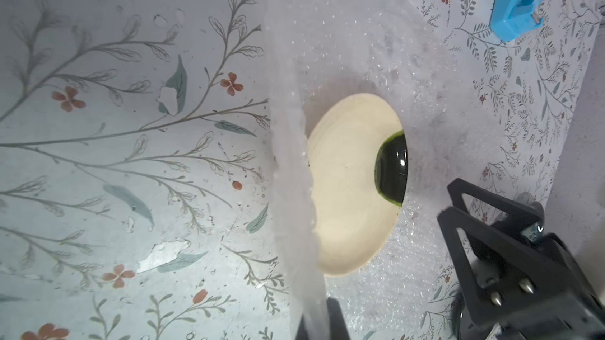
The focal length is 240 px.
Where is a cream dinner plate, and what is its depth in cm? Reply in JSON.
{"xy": [357, 142], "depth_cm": 22.8}
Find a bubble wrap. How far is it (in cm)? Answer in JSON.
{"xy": [352, 40], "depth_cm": 20.7}
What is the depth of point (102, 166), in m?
0.141
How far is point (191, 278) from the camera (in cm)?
17.5
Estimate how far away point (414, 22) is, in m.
0.239
